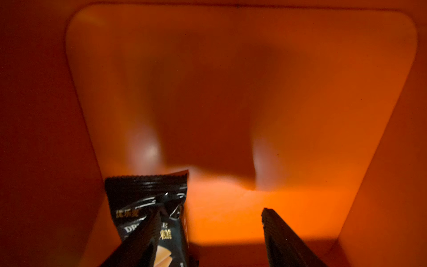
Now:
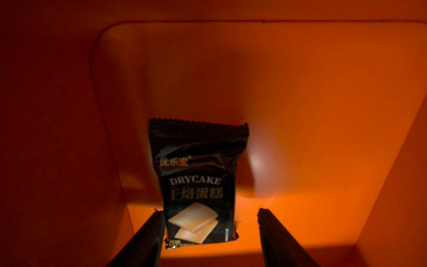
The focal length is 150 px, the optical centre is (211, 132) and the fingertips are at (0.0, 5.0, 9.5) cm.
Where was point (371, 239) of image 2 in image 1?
[352, 234]
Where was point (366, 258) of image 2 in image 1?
[347, 252]
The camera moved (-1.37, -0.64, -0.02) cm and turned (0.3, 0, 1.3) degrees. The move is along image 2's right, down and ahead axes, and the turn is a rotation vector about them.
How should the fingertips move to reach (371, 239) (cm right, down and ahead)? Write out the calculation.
Match in image 1: (352, 234)
Lens distortion: small
Corrected for the turn = (352, 234) rotated by (-0.3, 0, -1.3) degrees = (355, 232)
Disparity in x = 355 − 371 = -16 px
Pixels from centre = 355 − 211 = 144 px
Depth = (focal length × move right − pixels from centre × move ahead) / disparity = (150 × (-1.37) − 144 × (-0.02)) / (-16) = (-205.5 − (-2.88)) / (-16) = -202.62 / (-16) = 12.7 cm
Right of the camera ≈ 13.6 cm
Down from the camera ≈ 8.5 cm
Offset = (right, down, depth) − fingertips = (13.6, 8.5, 12.7) − (0.0, 5.0, 9.5) = (13.6, 3.5, 3.2) cm
Would the fingertips close on that exact spot? no
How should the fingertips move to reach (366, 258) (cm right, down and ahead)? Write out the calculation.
Match in image 1: (347, 252)
Lens distortion: small
Corrected for the turn = (347, 252) rotated by (-0.3, 0, -1.3) degrees = (350, 250)
Disparity in x = 350 − 366 = -16 px
Pixels from centre = 350 − 211 = 139 px
Depth = (focal length × move right − pixels from centre × move ahead) / disparity = (150 × (-1.37) − 139 × (-0.02)) / (-16) = (-205.5 − (-2.78)) / (-16) = -202.72 / (-16) = 12.7 cm
Right of the camera ≈ 13.2 cm
Down from the camera ≈ 10.0 cm
Offset = (right, down, depth) − fingertips = (13.2, 10.0, 12.7) − (0.0, 5.0, 9.5) = (13.2, 5.0, 3.2) cm
Would the fingertips close on that exact spot? no
